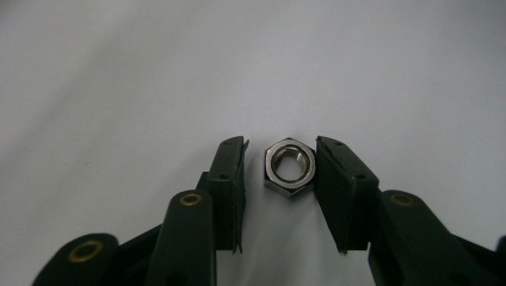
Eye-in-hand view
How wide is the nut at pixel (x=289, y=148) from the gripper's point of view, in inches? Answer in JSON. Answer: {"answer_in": 0.7}
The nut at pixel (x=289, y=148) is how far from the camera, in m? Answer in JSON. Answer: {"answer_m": 0.091}
